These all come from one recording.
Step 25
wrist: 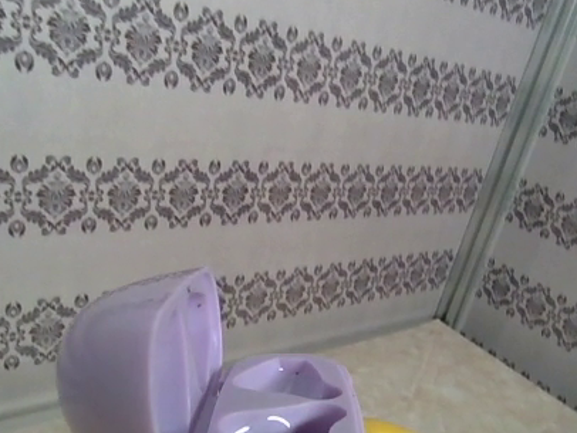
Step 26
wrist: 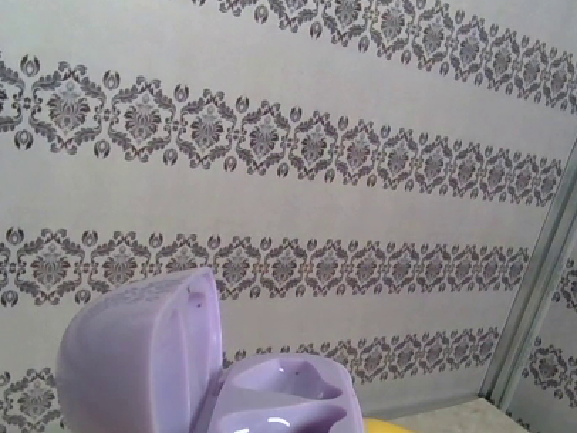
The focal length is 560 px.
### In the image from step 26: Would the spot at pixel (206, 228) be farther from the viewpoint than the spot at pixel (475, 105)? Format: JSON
{"answer": false}

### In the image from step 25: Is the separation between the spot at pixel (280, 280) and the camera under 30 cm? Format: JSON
{"answer": false}

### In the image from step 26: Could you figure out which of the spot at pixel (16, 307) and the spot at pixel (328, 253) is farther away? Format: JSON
{"answer": "spot at pixel (328, 253)"}

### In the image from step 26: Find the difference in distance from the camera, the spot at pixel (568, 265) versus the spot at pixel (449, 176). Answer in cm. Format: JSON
{"answer_cm": 13.2}

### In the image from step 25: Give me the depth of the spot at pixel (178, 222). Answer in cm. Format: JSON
{"answer_cm": 54.9}

